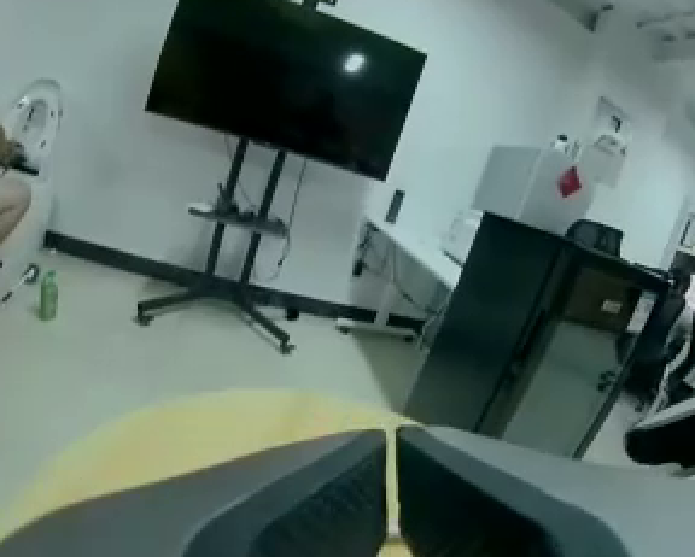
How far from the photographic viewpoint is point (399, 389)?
2.98 meters

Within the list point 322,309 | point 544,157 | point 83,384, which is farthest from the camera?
point 322,309

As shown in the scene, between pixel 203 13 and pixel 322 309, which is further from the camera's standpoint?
pixel 322 309

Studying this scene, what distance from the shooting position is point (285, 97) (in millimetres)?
2403

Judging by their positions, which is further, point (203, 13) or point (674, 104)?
point (674, 104)

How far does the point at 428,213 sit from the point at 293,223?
55.69 inches

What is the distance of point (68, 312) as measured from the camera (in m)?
2.46

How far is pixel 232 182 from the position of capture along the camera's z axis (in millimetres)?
2769

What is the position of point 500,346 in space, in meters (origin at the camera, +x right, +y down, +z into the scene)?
(0.450, 0.210, 1.022)

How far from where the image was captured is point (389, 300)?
154.19 inches

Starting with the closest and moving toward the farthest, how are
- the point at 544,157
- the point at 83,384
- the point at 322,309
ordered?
the point at 83,384 → the point at 544,157 → the point at 322,309

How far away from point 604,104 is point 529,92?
47.44 inches

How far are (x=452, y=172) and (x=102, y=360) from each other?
137.61 inches

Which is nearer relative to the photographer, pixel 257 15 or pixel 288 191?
pixel 257 15

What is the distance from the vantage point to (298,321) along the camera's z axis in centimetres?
359.7

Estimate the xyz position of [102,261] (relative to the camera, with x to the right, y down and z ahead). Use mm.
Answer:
(-2392, -116, 3300)

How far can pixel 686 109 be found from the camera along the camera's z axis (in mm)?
4042

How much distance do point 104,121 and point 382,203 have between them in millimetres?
2782

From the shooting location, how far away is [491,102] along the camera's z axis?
3.49 m

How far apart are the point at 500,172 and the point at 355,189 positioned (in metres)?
1.48

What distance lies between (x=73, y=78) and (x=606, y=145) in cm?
610.0

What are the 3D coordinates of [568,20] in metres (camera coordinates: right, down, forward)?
(2.666, -3.176, 3.303)

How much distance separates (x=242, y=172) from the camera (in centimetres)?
313.3
